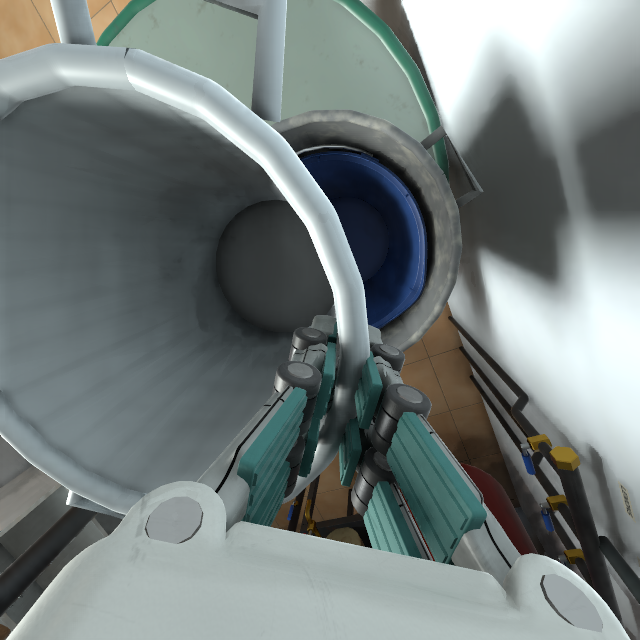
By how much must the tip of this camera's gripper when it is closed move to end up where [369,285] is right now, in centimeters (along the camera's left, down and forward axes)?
(-10.3, -10.6, 50.8)

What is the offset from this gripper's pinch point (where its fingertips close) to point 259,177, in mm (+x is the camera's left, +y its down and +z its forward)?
(56, -139, 80)

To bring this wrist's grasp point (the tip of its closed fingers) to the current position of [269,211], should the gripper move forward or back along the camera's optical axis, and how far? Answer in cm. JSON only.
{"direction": "forward", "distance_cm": 19.1}

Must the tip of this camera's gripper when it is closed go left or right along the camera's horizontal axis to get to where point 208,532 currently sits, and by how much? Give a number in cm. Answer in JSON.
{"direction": "left", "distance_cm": 2.5}

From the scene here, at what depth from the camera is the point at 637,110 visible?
21.9 centimetres

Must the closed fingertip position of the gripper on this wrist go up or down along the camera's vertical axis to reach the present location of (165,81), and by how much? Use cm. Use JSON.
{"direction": "up", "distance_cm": 10.6}

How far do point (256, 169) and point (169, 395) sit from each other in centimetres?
18.7

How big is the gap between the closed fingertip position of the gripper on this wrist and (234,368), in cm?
17.9

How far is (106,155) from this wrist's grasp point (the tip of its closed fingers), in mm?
176

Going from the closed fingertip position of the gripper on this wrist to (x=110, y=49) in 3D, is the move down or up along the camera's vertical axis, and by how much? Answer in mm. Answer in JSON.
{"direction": "up", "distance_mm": 117}

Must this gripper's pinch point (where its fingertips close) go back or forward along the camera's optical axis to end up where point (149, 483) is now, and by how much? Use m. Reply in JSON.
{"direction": "forward", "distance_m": 0.030}

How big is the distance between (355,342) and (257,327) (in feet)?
0.942

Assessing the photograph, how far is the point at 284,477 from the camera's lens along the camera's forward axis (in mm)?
92

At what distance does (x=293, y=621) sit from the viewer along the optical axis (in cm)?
3.4

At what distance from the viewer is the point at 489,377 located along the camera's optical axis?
44.10 inches

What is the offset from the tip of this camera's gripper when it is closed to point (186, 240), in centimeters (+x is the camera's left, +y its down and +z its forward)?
(14.7, -11.0, 15.4)

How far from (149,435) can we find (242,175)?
0.673 ft

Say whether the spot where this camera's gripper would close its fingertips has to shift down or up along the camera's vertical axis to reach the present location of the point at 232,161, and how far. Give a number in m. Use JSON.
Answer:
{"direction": "up", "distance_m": 0.131}

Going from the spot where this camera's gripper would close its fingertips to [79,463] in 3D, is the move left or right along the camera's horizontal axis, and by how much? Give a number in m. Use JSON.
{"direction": "left", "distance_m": 0.152}

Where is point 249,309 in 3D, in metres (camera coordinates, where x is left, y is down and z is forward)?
(0.092, -0.014, 0.378)
